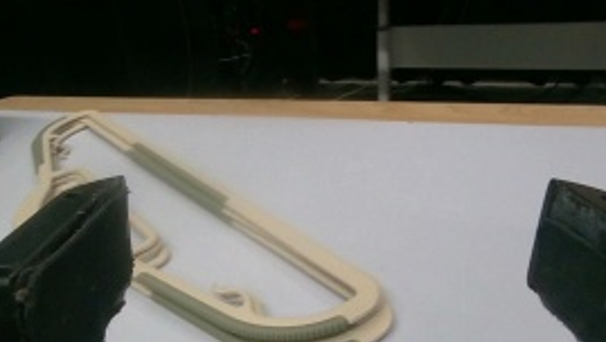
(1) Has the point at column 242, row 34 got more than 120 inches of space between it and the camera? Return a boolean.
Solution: False
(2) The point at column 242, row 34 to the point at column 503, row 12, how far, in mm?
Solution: 1028 millimetres.
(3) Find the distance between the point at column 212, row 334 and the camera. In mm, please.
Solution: 248 millimetres.
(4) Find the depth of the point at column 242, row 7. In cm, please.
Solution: 204.7 centimetres.
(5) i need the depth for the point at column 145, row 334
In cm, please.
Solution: 25.1 centimetres.
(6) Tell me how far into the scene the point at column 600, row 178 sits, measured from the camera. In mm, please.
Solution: 344 millimetres.
